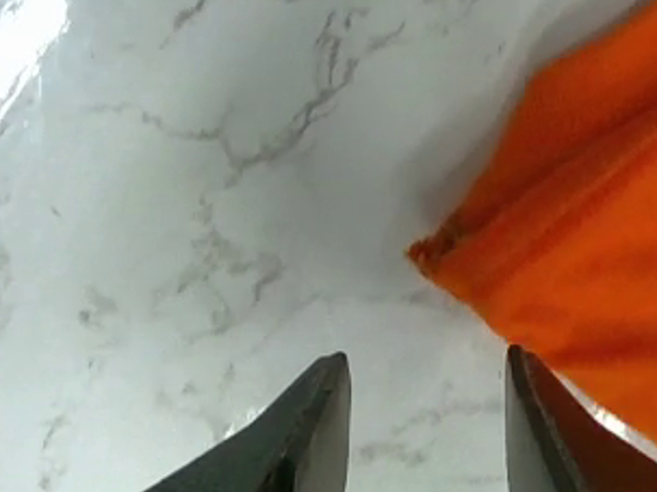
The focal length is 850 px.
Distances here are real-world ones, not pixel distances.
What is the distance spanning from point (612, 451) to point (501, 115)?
0.081 metres

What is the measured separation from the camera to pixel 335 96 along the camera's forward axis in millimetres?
155

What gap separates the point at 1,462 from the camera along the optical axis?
0.161 meters

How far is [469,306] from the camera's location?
6.40 inches

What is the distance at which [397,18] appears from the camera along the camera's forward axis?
0.153m

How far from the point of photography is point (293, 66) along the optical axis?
0.152m

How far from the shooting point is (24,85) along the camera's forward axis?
5.77 inches

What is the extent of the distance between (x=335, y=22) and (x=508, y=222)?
1.87 inches

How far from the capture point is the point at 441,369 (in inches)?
6.75

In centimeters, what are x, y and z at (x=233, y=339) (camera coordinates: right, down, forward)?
(-1.8, 1.8, 16.3)

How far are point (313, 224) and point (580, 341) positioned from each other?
0.192 ft

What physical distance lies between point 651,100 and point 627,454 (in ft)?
0.275

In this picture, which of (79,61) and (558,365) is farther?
(558,365)

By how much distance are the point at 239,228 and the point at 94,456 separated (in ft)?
0.167

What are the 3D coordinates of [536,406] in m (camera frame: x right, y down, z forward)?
(0.029, 0.022, 0.116)

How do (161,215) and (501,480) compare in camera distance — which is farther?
(501,480)

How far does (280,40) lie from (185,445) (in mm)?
78

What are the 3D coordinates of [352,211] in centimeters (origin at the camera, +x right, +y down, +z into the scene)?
(0.5, -0.6, 16.0)

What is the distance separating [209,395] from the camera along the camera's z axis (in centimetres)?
16.5

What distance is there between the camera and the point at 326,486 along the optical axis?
0.403ft
